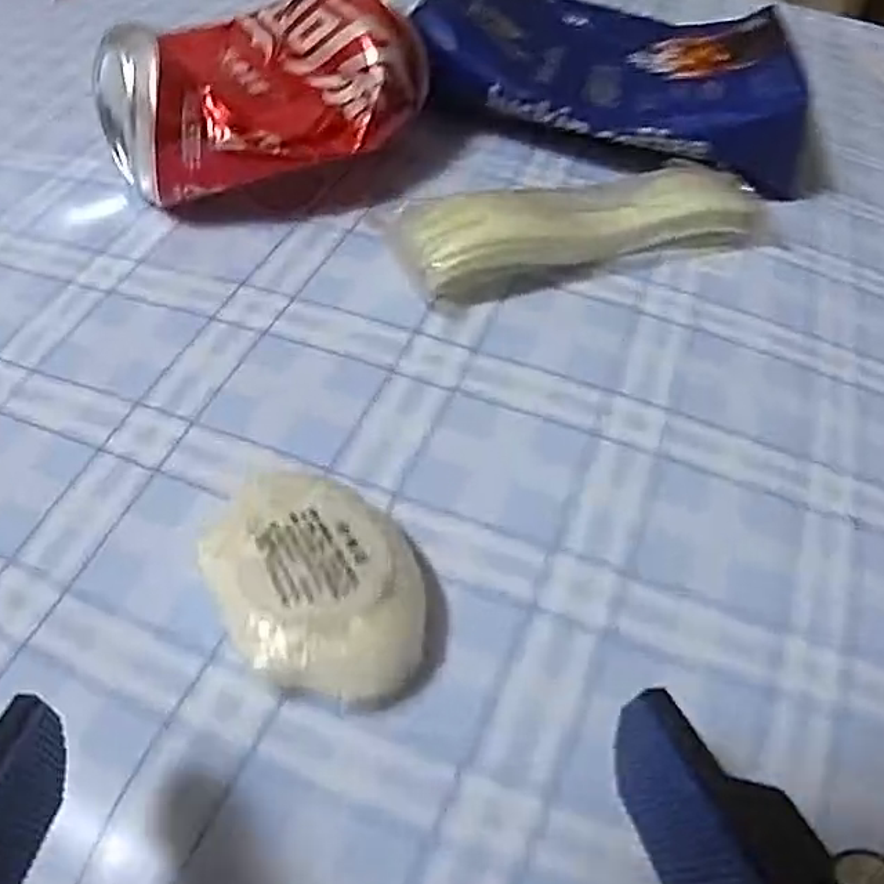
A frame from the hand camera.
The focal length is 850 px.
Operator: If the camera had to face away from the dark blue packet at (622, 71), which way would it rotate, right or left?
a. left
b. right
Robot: a. left
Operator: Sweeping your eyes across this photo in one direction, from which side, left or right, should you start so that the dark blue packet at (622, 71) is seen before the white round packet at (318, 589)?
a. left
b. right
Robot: b. right
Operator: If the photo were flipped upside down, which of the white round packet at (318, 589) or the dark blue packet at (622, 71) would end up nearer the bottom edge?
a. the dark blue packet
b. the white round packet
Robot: a. the dark blue packet
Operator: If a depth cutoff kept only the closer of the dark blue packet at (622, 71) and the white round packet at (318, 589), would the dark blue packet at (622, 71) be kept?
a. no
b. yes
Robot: a. no
